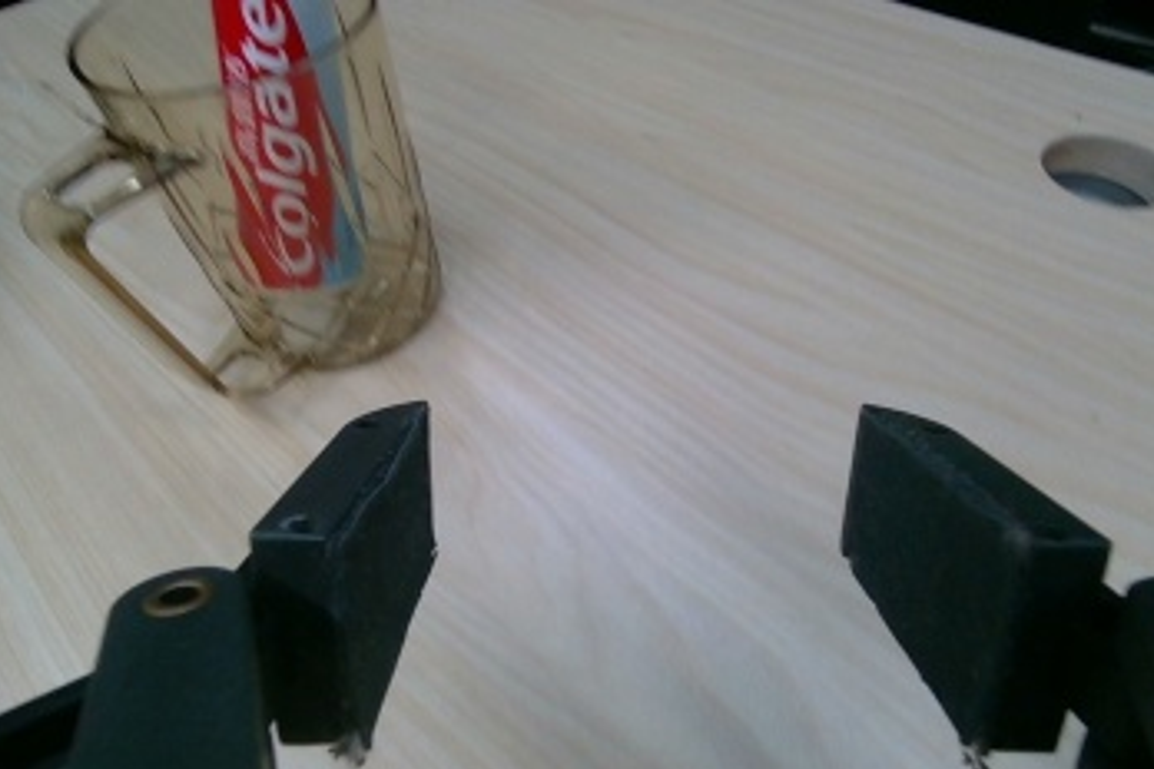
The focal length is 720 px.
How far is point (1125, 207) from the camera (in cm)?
27.8
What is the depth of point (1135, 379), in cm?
22.0
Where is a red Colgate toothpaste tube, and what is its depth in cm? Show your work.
Position in the image: (290, 130)
Edges: (238, 148), (346, 135)
Size in pixels = √((346 - 238)² + (148 - 135)²) = 109 px
True size ≈ 2.7 cm
Distance = focal length · true size / size in pixels = 720 · 2.7 / 109 = 17.8 cm
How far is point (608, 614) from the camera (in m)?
0.186
